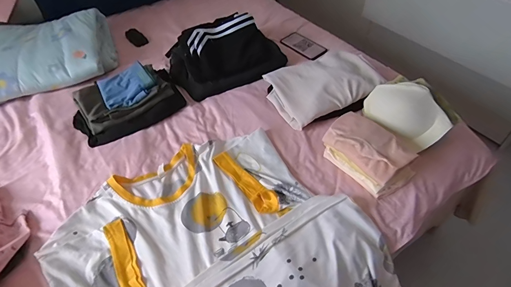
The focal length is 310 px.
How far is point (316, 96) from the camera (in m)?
0.853
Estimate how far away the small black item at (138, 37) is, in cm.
119.1
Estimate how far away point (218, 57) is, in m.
0.917
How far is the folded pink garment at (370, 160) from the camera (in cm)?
71.5
